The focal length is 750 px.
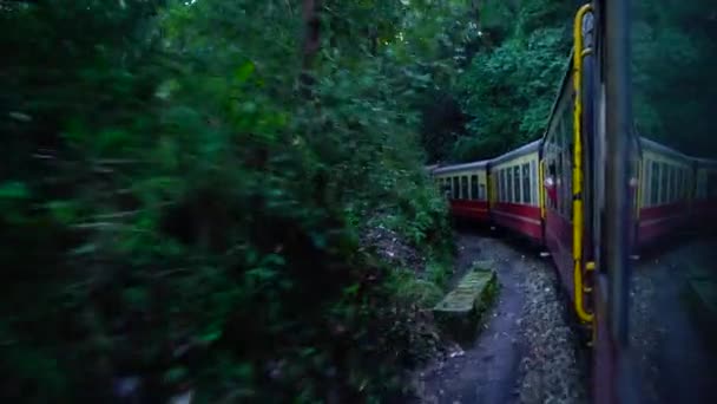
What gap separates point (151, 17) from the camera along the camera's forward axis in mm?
3285

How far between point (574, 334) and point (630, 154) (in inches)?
238

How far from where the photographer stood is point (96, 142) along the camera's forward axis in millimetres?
2141

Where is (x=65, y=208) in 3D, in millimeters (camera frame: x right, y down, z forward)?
(-772, 17, 1974)

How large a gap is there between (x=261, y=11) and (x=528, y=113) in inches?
599

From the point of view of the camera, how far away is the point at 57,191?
2123 mm

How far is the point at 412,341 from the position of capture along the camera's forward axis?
758 cm

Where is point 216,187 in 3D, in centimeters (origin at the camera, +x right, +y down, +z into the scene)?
(-49, -5, 257)

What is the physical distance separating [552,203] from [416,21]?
154 inches

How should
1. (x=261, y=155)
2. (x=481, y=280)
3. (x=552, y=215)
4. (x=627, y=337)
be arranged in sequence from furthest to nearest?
(x=481, y=280), (x=552, y=215), (x=261, y=155), (x=627, y=337)

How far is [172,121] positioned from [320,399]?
2.13 m

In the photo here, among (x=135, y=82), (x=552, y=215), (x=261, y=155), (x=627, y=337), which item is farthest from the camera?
(x=552, y=215)

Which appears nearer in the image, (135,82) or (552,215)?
(135,82)

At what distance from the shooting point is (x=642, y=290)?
2.15 m

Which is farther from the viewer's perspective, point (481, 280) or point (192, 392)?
point (481, 280)

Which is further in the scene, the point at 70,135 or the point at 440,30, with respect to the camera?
the point at 440,30

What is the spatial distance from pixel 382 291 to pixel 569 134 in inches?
80.9

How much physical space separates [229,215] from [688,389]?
165cm

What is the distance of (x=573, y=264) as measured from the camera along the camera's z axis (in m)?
5.57

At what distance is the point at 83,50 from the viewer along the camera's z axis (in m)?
2.58

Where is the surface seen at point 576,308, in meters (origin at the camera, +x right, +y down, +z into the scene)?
(1.58, 0.78, 5.45)

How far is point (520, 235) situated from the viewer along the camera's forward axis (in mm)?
16297

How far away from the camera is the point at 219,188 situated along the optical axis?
2.60 meters
